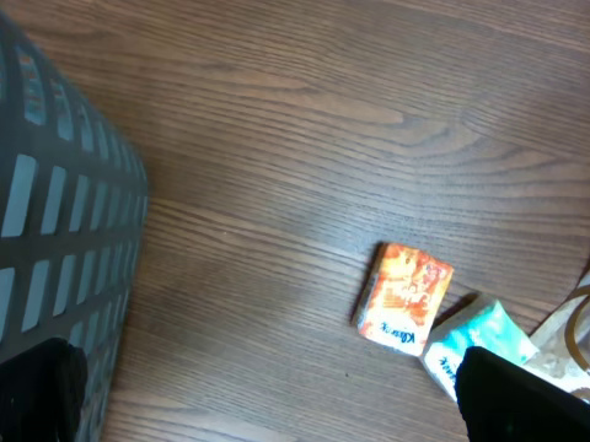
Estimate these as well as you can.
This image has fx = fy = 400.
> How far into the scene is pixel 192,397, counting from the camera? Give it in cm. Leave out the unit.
33.0
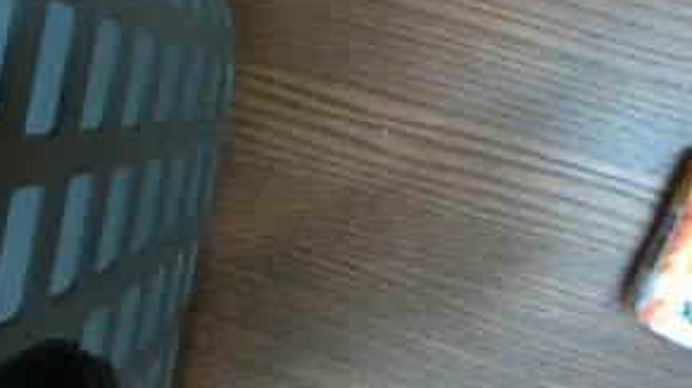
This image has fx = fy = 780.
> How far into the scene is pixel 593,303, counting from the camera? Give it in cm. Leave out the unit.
32.5
